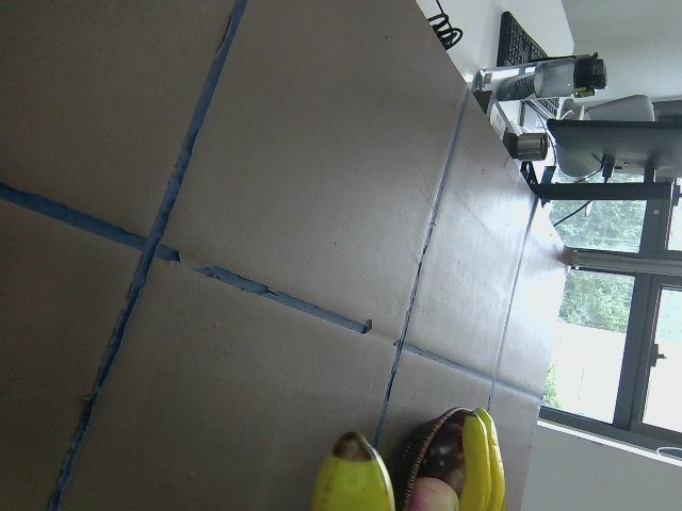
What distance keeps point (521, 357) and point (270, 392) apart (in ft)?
2.597

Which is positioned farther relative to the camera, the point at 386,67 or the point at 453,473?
the point at 453,473

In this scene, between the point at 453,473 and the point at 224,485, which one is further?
the point at 453,473

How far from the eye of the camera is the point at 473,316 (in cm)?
85.1

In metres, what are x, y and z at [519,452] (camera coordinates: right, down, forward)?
(0.417, 0.457, 1.162)

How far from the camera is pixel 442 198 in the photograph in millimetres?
715

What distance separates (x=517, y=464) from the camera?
115.6 centimetres

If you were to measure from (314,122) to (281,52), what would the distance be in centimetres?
7.2

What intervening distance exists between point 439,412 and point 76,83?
673 millimetres

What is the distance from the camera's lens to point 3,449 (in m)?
0.292

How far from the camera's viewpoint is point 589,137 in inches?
38.91

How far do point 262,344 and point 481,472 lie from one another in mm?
401

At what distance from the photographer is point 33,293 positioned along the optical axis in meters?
0.297

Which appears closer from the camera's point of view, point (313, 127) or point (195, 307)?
point (195, 307)

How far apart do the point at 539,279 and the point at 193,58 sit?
0.994 metres

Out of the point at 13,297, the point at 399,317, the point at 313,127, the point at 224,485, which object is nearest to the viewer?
the point at 13,297

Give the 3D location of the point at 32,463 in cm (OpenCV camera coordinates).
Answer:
(-19.2, 12.8, 30.6)

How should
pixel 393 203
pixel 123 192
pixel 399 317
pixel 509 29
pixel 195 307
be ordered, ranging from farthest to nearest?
pixel 509 29 > pixel 399 317 > pixel 393 203 > pixel 195 307 > pixel 123 192

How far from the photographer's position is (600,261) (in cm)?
131.9

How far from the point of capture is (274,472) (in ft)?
1.594

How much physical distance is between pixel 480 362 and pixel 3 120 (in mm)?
810

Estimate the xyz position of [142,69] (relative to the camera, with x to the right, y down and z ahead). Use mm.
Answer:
(-136, -129, 338)

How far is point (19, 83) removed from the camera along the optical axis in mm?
281
